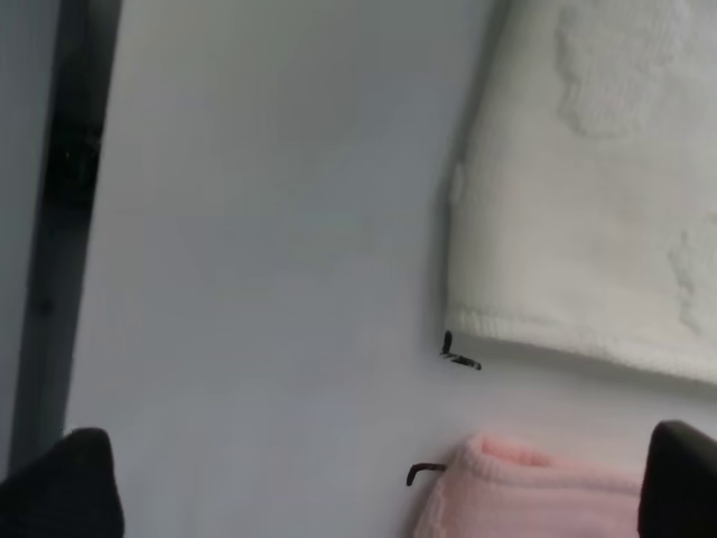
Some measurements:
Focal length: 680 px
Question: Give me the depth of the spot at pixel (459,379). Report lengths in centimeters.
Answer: The camera is 18.7 centimeters from the spot at pixel (459,379).

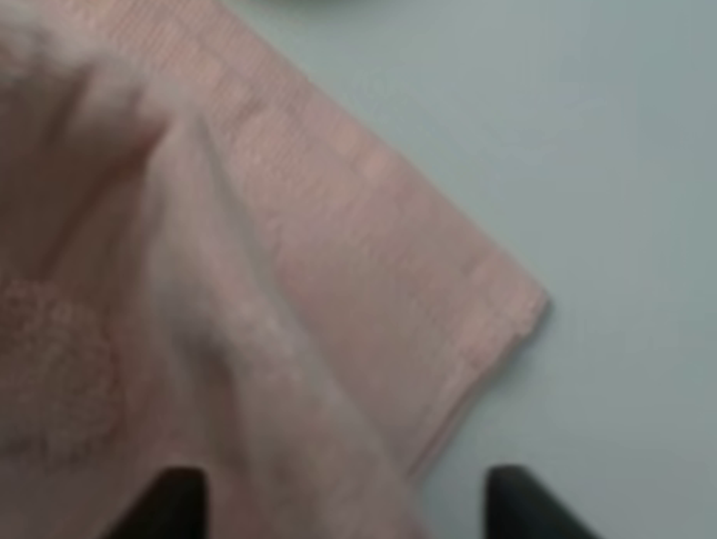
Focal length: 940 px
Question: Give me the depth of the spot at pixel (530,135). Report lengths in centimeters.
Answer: The camera is 23.9 centimeters from the spot at pixel (530,135).

